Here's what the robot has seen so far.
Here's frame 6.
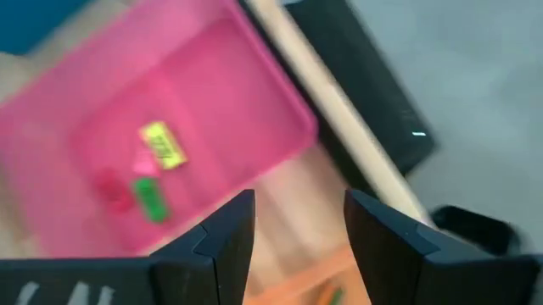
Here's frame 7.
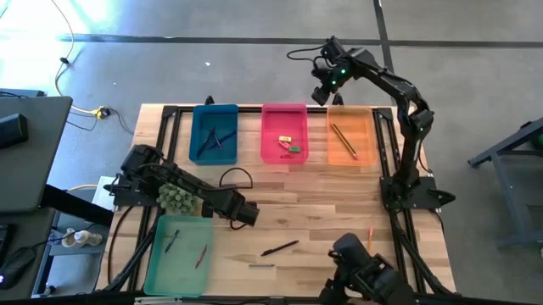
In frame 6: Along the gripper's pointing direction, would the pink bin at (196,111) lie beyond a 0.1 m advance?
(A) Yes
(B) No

(A) Yes

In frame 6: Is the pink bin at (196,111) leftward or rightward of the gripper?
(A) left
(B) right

(A) left

